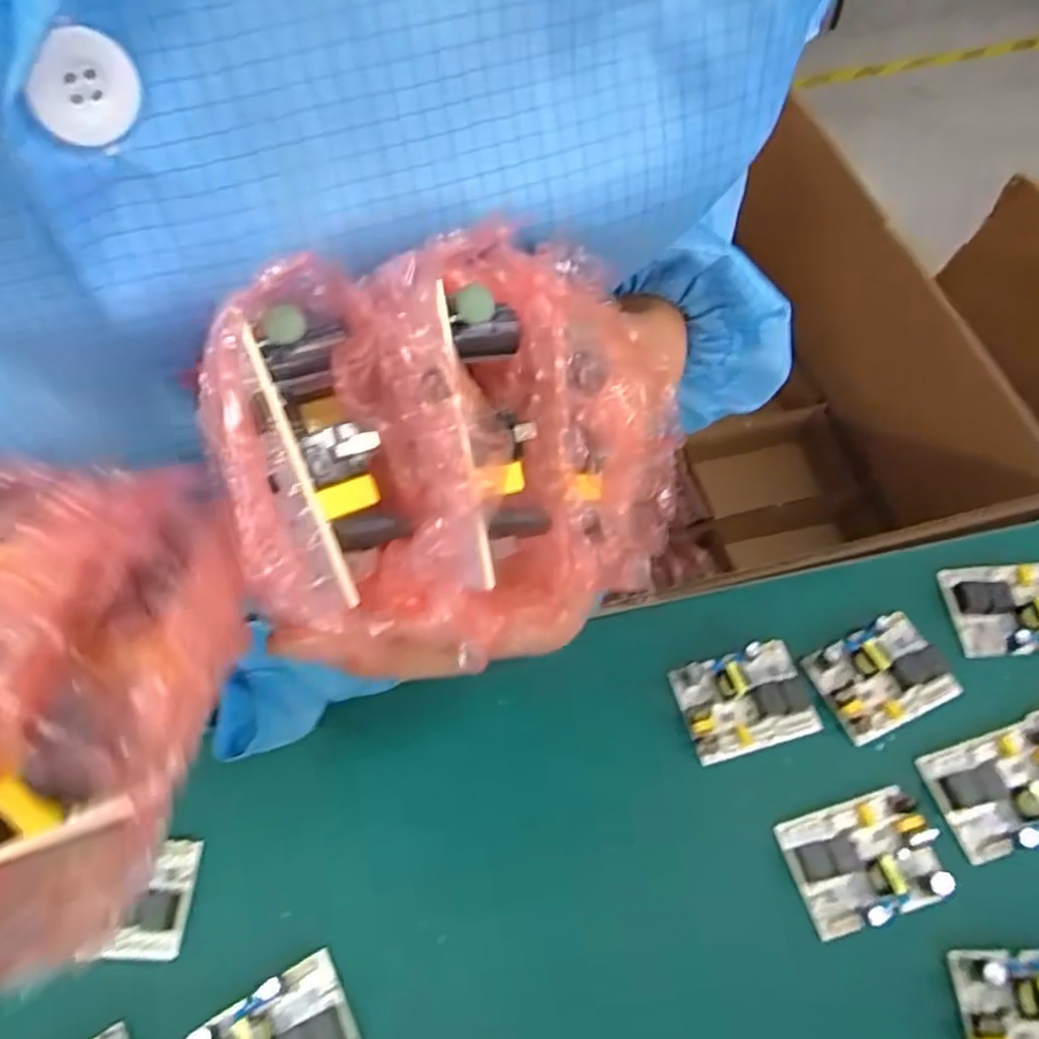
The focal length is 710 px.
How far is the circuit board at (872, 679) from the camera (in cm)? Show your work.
Opposite edges: (828, 706), (936, 647)
True span ~ 8.1 cm
Span in the image = sqrt((936 - 828)**2 + (706 - 647)**2) = 123 px
Depth = focal length * true span / span in the image = 710 * 8.1 / 123 = 46.8 cm
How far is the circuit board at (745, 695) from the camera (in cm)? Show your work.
Opposite edges: (683, 721), (805, 682)
True span ~ 8.3 cm
Span in the image = sqrt((805 - 683)**2 + (721 - 682)**2) = 128 px
Depth = focal length * true span / span in the image = 710 * 8.3 / 128 = 46.0 cm
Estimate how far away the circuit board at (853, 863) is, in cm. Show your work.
Opposite edges: (794, 883), (938, 831)
True span ~ 8.9 cm
Span in the image = sqrt((938 - 794)**2 + (883 - 831)**2) = 153 px
Depth = focal length * true span / span in the image = 710 * 8.9 / 153 = 41.3 cm
